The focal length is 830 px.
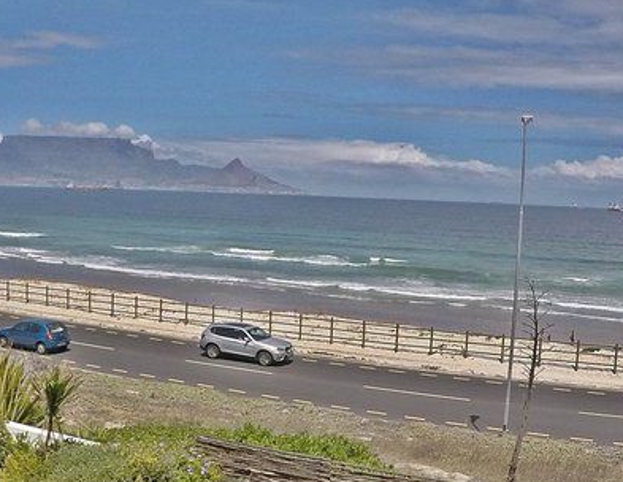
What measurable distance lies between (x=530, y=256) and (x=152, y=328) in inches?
1903

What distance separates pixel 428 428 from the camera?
58.7 ft

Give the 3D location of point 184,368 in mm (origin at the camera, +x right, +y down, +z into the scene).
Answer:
(-3398, 3467, 23101)

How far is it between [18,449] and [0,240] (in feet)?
232

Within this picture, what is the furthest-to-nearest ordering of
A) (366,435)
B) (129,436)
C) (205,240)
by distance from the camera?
(205,240), (366,435), (129,436)

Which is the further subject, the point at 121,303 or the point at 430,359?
the point at 121,303

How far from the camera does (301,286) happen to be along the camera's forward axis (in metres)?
48.5

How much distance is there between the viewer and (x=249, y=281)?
164 feet

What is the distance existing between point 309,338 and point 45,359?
382 inches

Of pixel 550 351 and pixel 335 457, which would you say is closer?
pixel 335 457

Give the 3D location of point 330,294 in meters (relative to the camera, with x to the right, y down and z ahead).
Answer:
(1.09, 2.91, 45.70)

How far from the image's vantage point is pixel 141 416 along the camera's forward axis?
17.2m

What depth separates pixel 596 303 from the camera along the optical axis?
149ft

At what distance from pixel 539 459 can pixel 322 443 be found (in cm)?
510

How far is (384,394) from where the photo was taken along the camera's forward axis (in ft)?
69.6

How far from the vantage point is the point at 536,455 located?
51.5 ft

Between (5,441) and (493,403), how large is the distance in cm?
1353

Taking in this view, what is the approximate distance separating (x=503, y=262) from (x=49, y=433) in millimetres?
56420

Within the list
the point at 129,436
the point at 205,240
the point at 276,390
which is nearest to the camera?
the point at 129,436

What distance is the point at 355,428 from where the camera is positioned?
688 inches

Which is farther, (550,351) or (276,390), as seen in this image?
(550,351)

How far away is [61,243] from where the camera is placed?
73.9m

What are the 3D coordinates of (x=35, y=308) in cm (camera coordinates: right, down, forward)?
(-1086, 267, 3429)
